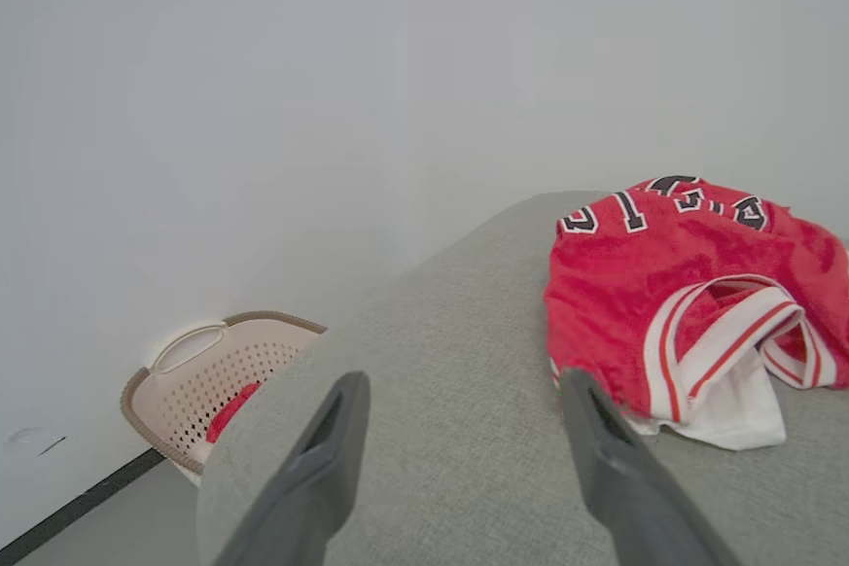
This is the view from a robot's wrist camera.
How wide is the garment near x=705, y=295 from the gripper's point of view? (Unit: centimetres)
18.0 centimetres
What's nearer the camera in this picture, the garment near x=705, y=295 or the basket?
the garment
